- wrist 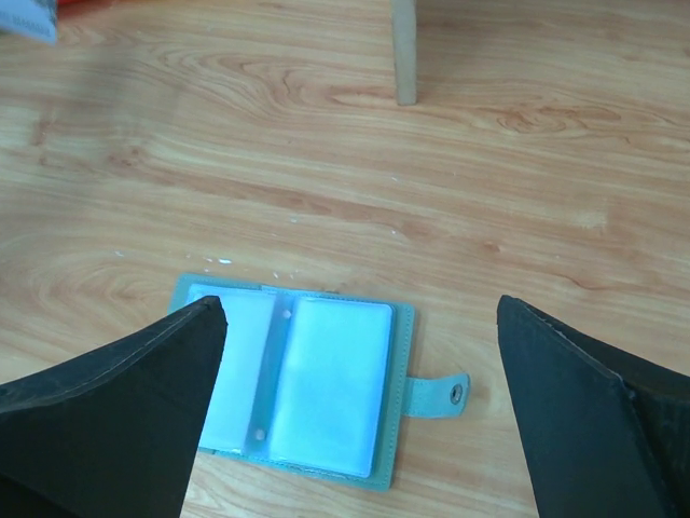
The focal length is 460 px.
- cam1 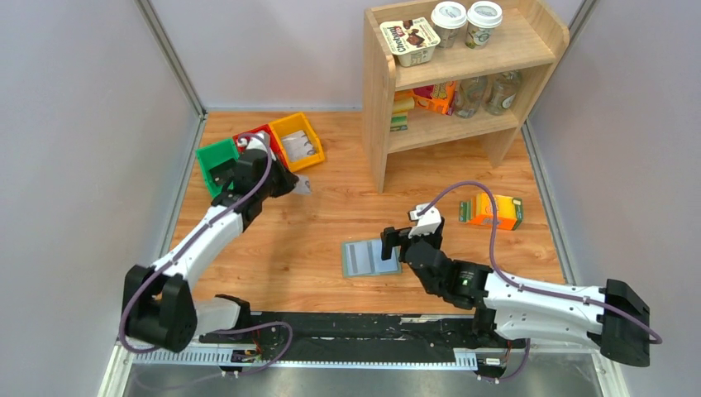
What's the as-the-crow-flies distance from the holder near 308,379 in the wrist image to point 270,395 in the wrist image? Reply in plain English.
Taking depth into account, the holder near 308,379 in the wrist image and point 270,395 in the wrist image are 0.024 meters apart.
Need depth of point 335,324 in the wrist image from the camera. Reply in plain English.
The distance between the lens and point 335,324 in the wrist image is 0.276 meters.
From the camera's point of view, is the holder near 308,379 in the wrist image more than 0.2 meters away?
yes
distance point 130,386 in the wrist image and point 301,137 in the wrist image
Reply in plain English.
Point 301,137 in the wrist image lies at a distance from point 130,386 in the wrist image of about 0.276 meters.
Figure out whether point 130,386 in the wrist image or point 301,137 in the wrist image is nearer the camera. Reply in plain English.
Weighing point 301,137 in the wrist image against point 130,386 in the wrist image for camera distance, the nearer is point 130,386 in the wrist image.
